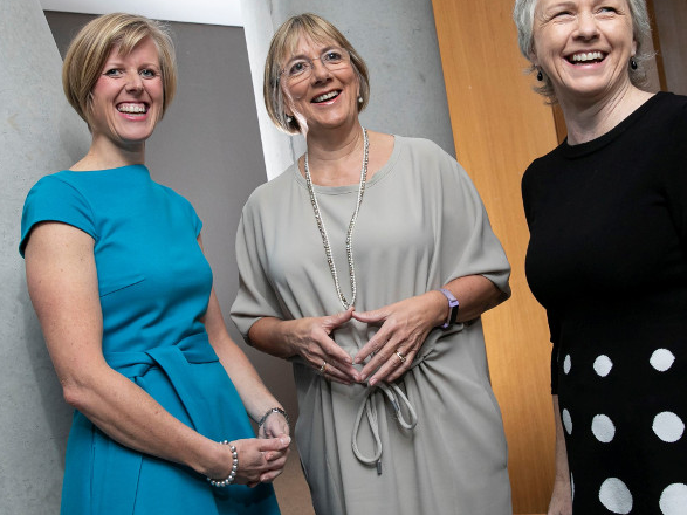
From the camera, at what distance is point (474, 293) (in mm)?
1878

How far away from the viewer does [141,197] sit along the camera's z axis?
5.62 feet

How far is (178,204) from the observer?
1.86 meters

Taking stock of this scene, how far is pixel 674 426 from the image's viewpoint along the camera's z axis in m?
1.28

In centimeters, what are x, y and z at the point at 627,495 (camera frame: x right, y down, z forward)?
(48, 40, 136)

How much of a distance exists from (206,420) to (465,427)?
0.59 metres

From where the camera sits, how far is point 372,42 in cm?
304

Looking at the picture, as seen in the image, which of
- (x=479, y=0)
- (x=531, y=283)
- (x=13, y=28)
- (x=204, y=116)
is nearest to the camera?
(x=531, y=283)

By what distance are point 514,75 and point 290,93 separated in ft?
5.76

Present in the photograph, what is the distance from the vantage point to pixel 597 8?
4.71 ft

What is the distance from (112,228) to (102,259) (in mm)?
72

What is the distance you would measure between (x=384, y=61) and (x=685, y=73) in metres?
3.04

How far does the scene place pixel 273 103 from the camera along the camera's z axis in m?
2.07

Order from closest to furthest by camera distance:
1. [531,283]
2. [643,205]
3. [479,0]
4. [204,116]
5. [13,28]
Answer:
1. [643,205]
2. [531,283]
3. [13,28]
4. [479,0]
5. [204,116]

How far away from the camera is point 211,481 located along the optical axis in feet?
5.25

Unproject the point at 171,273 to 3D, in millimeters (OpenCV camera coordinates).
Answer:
(-348, 32, 1651)

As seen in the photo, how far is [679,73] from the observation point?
5246mm

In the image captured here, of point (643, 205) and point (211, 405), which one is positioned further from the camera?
point (211, 405)

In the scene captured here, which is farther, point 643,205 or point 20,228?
point 20,228

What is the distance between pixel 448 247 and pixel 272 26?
1.63 meters

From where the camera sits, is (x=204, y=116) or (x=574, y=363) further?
(x=204, y=116)

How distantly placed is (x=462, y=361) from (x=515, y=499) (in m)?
2.05

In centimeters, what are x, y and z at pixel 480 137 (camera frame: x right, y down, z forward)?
(61, -53, 355)
